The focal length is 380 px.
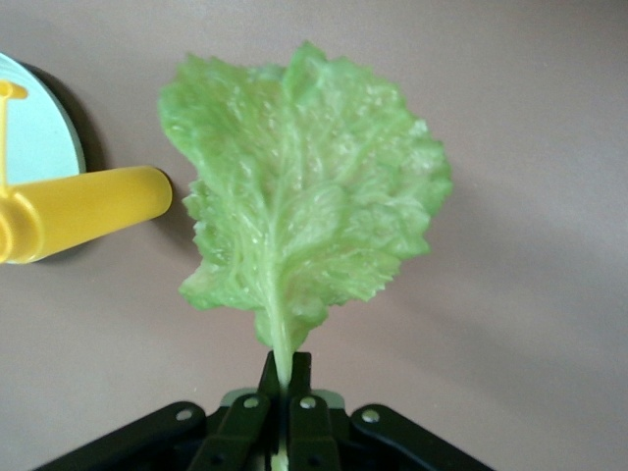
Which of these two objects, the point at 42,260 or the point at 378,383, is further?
the point at 42,260

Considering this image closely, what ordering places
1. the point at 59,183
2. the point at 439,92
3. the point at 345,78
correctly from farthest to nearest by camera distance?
1. the point at 439,92
2. the point at 59,183
3. the point at 345,78

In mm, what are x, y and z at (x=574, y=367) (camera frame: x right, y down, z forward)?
(210, 106, 306)

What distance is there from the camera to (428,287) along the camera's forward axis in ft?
1.03

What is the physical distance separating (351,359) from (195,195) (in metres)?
0.25

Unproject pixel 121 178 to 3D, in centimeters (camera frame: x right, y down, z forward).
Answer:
(-15.1, -4.6, 29.2)

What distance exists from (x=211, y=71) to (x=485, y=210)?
22.8 centimetres

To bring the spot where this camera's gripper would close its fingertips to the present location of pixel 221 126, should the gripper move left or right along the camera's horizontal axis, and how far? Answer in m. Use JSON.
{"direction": "left", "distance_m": 0.024}

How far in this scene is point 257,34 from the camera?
0.29 metres

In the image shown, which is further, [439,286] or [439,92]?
[439,286]

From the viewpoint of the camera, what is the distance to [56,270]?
398 millimetres

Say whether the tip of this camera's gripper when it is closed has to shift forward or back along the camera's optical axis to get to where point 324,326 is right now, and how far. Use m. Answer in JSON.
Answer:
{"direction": "forward", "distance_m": 0.182}

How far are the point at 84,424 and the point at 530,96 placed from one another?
567 mm

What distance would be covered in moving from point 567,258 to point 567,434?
6.24 inches

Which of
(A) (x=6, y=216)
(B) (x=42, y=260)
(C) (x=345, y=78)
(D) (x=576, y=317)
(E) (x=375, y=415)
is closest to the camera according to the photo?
(E) (x=375, y=415)

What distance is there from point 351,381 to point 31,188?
0.29 metres

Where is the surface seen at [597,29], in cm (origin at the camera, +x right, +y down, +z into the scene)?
(18.3, -13.5, 24.6)

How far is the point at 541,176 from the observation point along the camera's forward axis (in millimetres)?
275

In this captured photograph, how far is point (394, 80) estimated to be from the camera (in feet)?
0.92

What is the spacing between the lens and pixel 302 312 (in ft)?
0.51

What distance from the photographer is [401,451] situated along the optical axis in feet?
0.31

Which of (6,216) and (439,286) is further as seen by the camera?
(439,286)

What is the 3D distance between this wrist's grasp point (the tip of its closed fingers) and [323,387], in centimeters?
21.6

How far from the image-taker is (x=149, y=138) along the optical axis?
33.4cm

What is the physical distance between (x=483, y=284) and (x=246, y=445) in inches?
10.26

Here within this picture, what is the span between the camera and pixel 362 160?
0.14 meters

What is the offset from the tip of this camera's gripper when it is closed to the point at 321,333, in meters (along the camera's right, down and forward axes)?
(0.015, 0.028, 0.184)
